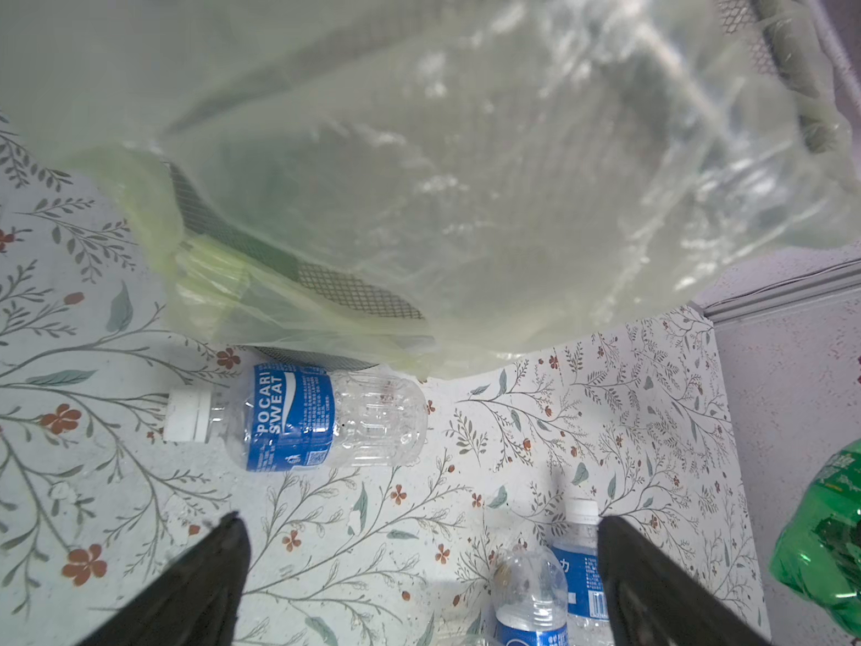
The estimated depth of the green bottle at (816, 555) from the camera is 24.7 cm.
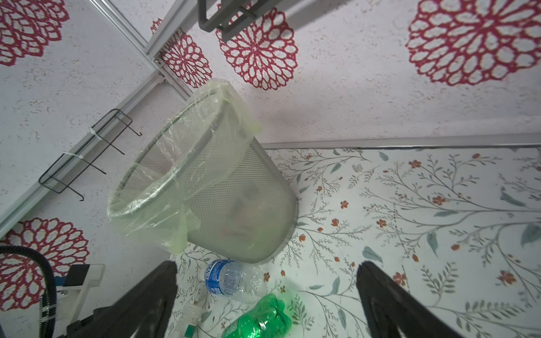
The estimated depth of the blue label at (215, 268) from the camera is 40.5 cm.
